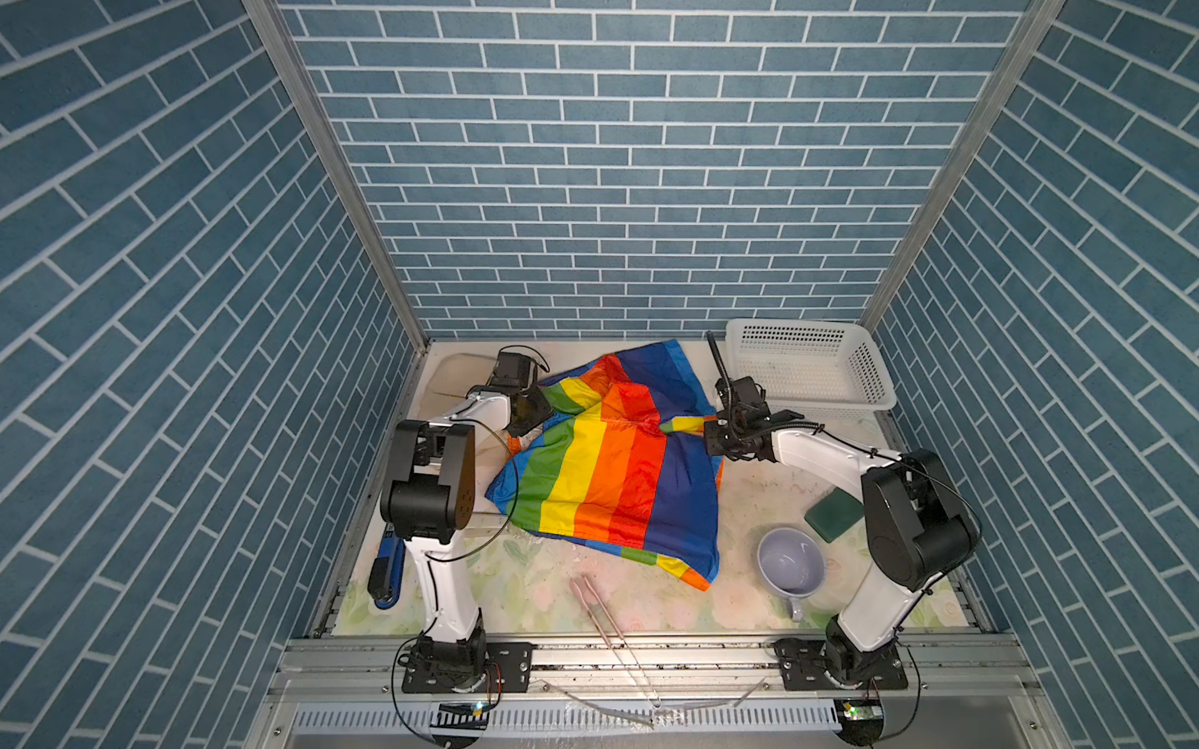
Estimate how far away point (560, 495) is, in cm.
92.2
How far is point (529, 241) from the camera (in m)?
1.045
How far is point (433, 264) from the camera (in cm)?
110.3
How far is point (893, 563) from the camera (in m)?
0.498
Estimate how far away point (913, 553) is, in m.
0.481
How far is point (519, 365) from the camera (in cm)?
85.6
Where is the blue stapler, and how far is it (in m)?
(385, 573), 0.800 m
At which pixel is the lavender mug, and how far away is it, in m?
(791, 561), 0.861 m
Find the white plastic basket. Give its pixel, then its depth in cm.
(820, 367), 119.4 cm
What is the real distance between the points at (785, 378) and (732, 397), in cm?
46.2
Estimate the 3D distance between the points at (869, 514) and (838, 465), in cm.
7.1
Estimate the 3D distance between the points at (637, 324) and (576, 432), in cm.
40.6
